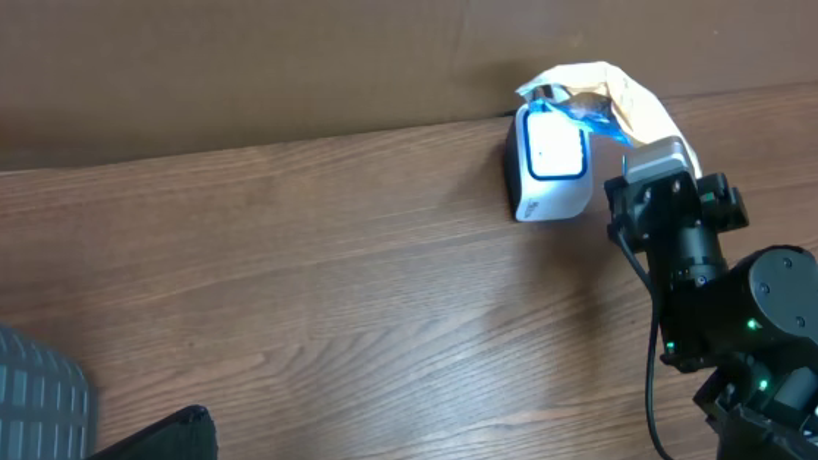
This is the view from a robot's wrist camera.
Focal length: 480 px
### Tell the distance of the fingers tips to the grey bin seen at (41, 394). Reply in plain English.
Measured from the fingertips, the grey bin seen at (41, 394) is 42.0 centimeters away.

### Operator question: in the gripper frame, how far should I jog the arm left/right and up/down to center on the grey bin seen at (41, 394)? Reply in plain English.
To line the gripper up with the grey bin seen at (41, 394) in its own frame, it should move 32.1 centimeters left and 17.5 centimeters down.

